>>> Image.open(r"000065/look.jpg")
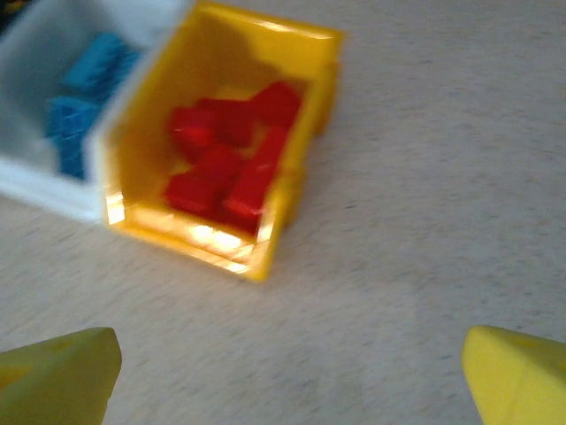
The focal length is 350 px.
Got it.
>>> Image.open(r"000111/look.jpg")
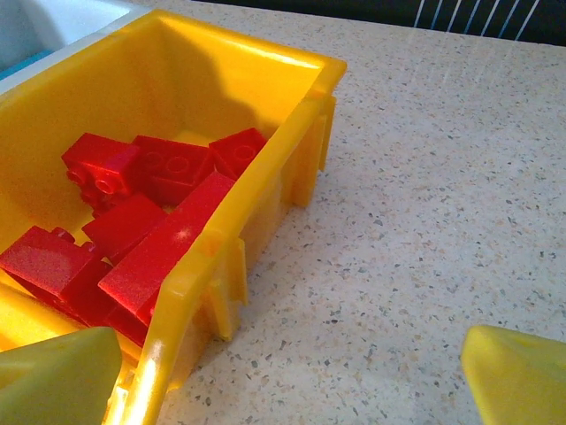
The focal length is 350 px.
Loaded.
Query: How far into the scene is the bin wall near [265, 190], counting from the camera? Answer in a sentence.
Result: From the look of it, the bin wall near [265, 190] is 12.2 cm from the camera.
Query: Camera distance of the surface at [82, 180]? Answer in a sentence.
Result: The camera sees the surface at [82, 180] at a depth of 16.7 cm.
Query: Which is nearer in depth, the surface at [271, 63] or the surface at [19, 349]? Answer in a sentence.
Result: When the surface at [271, 63] and the surface at [19, 349] are compared by distance to the camera, the closer is the surface at [19, 349].
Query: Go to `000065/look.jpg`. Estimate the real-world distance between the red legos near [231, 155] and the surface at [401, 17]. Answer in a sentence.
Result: The real-world distance between the red legos near [231, 155] and the surface at [401, 17] is approximately 25.4 cm.
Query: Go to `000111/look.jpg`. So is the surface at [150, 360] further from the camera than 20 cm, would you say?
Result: no
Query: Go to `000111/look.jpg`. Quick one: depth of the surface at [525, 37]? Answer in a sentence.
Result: From the look of it, the surface at [525, 37] is 37.8 cm from the camera.
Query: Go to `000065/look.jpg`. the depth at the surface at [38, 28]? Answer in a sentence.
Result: The depth of the surface at [38, 28] is 26.7 cm.
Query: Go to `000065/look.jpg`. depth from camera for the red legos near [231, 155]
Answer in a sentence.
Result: Measured from the camera, the red legos near [231, 155] is 25.3 cm away.
